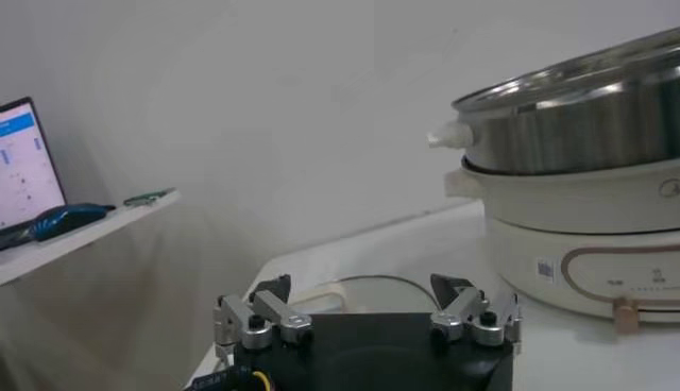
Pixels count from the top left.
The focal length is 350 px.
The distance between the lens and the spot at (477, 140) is 14.1 in.
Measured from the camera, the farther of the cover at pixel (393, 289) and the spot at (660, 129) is the cover at pixel (393, 289).
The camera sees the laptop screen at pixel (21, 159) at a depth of 27.8 in.
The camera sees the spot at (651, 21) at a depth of 23.5 in.
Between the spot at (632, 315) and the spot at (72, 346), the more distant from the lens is the spot at (72, 346).
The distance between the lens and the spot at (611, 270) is 11.3 in.
